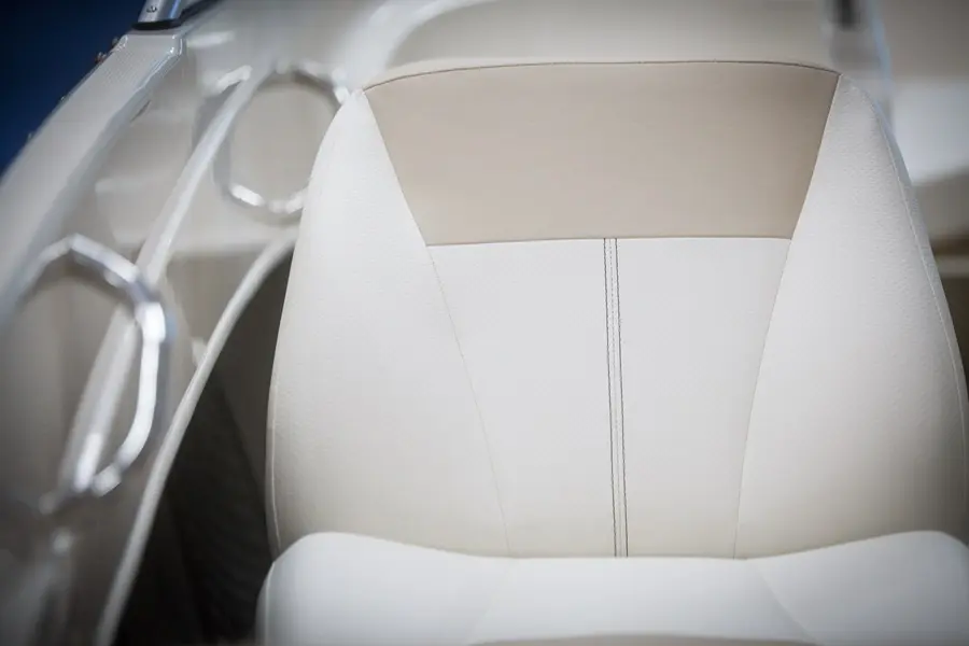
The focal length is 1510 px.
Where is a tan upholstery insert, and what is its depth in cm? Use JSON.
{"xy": [602, 149], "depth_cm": 114.1}
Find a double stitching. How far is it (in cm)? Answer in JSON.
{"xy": [616, 395], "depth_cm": 112.6}
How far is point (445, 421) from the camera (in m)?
1.104
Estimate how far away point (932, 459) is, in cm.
107.2
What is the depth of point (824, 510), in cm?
107.8
